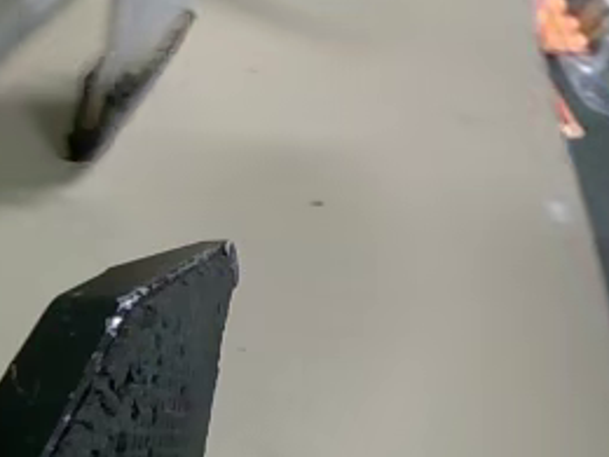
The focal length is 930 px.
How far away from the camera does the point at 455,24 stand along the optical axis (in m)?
0.22

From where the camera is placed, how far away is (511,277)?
0.18 metres

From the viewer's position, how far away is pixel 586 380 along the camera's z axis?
17.1 cm

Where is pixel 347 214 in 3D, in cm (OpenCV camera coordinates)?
(0.8, -0.2, 16.7)

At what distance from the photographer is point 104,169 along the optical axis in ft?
0.47

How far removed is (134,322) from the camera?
0.08 m

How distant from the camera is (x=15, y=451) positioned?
0.07 m

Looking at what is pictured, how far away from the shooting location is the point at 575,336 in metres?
0.18

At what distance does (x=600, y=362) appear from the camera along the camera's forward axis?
0.577ft

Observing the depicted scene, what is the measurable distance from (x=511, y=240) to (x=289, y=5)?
0.217ft

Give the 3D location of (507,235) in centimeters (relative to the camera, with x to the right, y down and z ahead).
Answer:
(4.1, 0.2, 18.5)

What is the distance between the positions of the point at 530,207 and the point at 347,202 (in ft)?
0.15

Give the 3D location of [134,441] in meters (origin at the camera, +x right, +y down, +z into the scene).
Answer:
(-0.013, 0.017, 0.076)

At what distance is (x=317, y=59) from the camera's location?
7.35 inches
